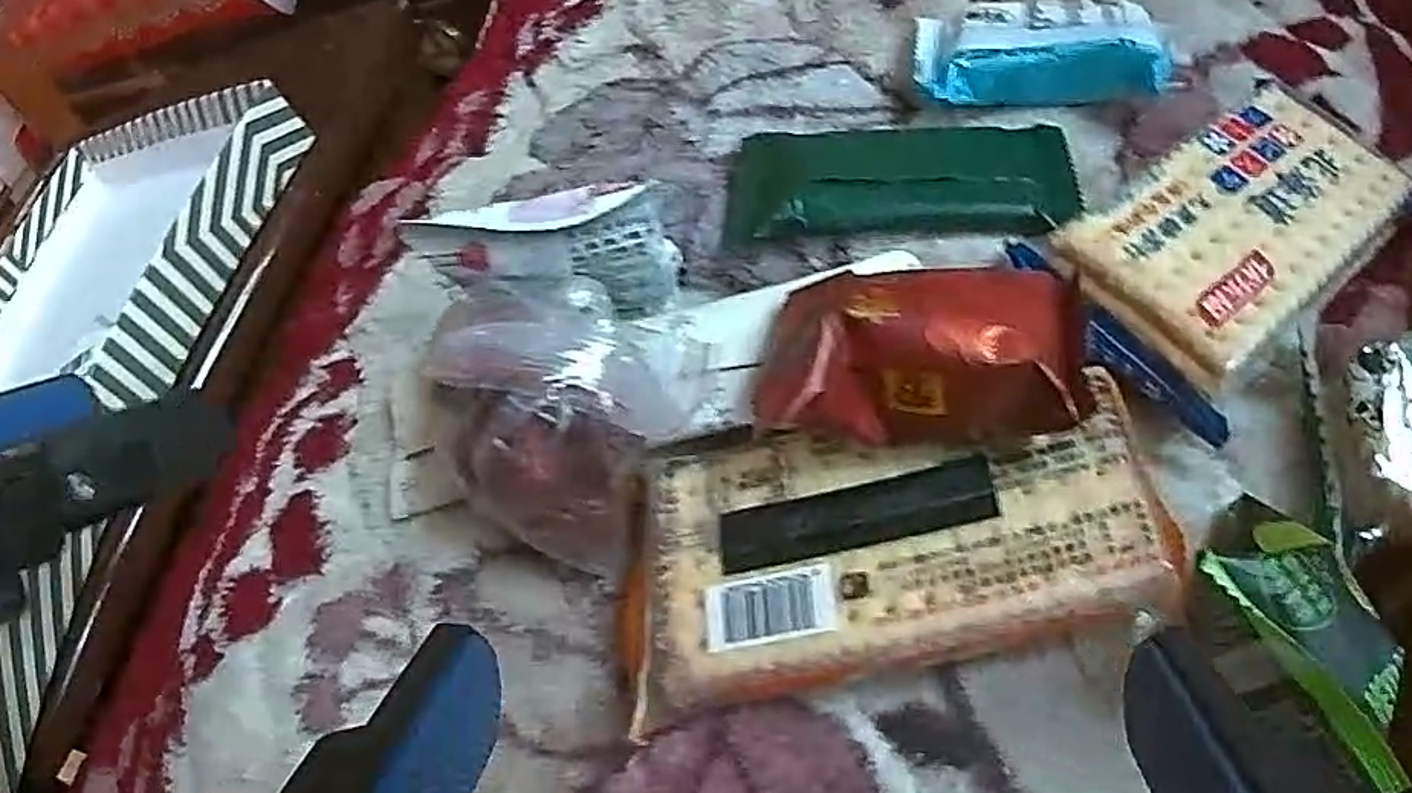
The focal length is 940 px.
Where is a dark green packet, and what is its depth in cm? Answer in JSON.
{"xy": [862, 179], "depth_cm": 25.5}
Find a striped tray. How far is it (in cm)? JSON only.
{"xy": [165, 330], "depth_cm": 30.1}
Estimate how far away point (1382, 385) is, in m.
0.183
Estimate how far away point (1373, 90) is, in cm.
27.2
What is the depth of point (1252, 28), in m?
0.297
